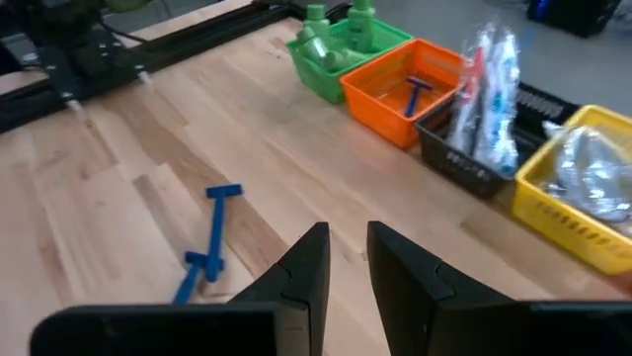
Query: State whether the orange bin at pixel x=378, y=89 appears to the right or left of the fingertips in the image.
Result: Right.
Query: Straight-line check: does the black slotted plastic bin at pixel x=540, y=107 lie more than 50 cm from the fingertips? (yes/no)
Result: No.
